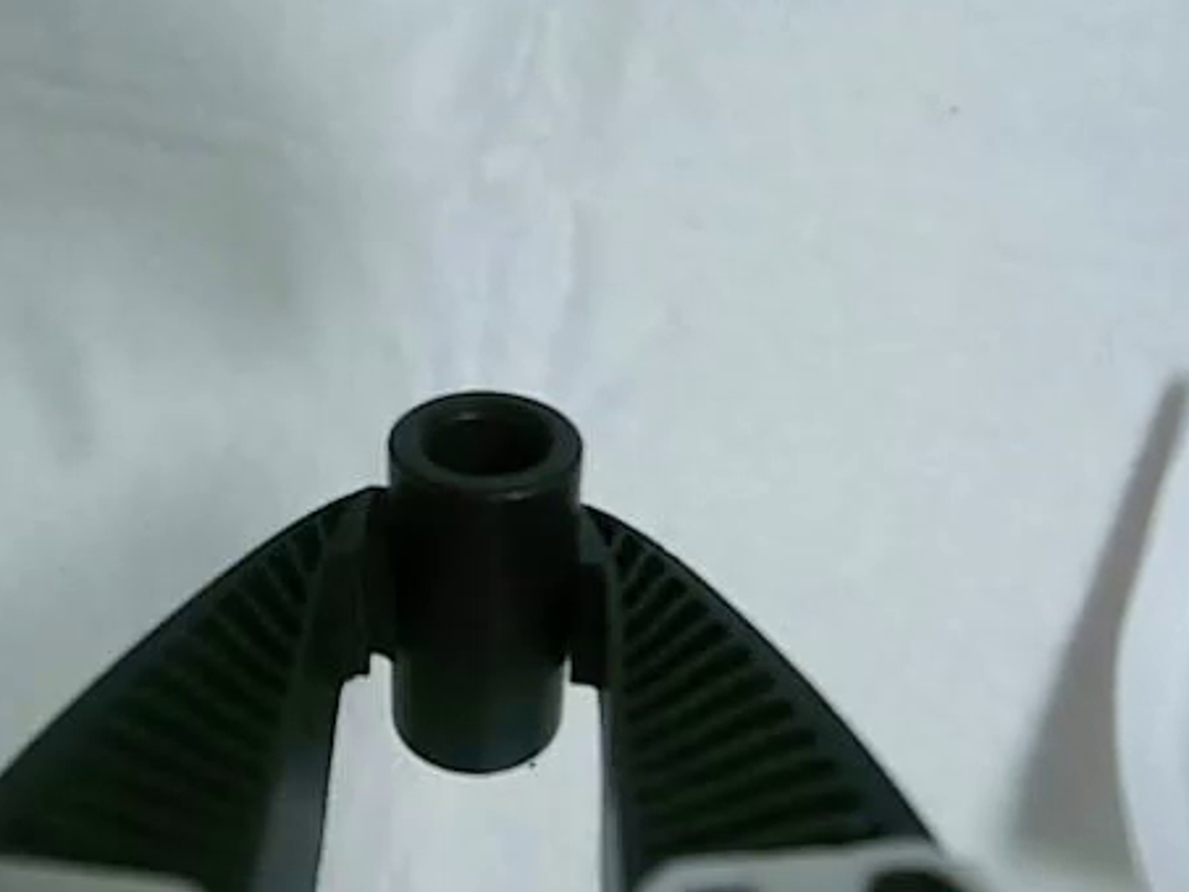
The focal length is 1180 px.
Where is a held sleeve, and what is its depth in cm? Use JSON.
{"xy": [489, 499], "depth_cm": 11.8}
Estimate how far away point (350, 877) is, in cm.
19.5
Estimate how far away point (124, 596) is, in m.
0.181
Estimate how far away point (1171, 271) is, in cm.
18.0
